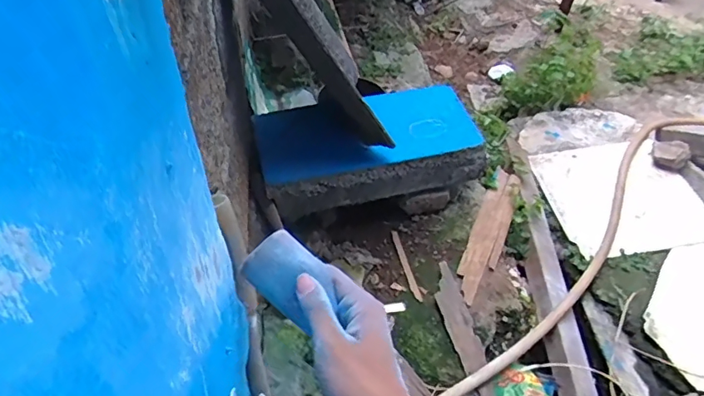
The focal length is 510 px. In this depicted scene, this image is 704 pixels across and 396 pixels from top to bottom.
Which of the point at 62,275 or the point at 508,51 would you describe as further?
the point at 508,51

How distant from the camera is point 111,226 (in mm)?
168

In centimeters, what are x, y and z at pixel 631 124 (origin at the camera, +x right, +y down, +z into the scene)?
(62.7, -16.6, 114.4)

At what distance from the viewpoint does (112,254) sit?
16.7 centimetres

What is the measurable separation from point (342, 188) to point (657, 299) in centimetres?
55.9

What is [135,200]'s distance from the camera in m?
0.19

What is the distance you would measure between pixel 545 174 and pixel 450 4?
81.2 cm

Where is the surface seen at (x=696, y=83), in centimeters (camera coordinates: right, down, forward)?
(94.1, -31.3, 139.2)

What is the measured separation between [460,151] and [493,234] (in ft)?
0.57

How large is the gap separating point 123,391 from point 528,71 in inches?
48.62

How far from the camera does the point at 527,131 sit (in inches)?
45.74

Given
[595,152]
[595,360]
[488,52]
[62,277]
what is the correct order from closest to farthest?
[62,277], [595,360], [595,152], [488,52]

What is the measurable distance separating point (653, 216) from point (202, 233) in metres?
0.94

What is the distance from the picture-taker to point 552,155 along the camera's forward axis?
1107 millimetres

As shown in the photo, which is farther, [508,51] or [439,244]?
[508,51]

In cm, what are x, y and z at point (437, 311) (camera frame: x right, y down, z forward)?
(14.0, 18.6, 83.4)

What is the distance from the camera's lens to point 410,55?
4.461 feet

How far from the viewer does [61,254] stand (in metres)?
0.13

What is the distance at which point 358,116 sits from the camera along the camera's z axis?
78.5cm

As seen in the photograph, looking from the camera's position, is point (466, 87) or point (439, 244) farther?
point (466, 87)

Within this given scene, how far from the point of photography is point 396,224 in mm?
948

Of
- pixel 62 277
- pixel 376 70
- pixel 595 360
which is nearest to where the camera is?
pixel 62 277

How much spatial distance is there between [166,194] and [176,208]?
0.60 inches
